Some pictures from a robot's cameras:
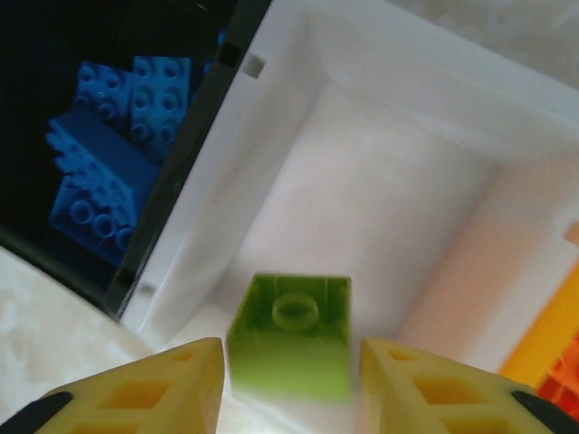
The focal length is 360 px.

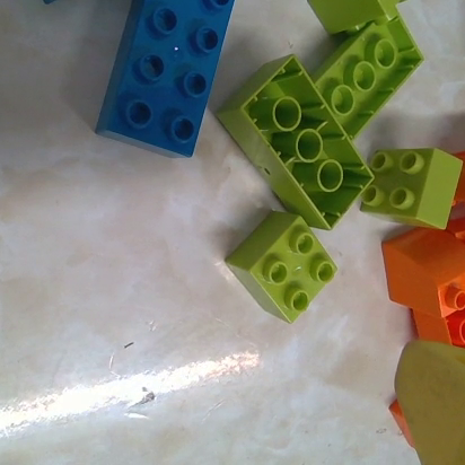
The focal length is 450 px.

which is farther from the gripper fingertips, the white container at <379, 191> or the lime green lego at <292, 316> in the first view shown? white container
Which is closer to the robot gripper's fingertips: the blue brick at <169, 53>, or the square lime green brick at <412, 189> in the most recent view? blue brick
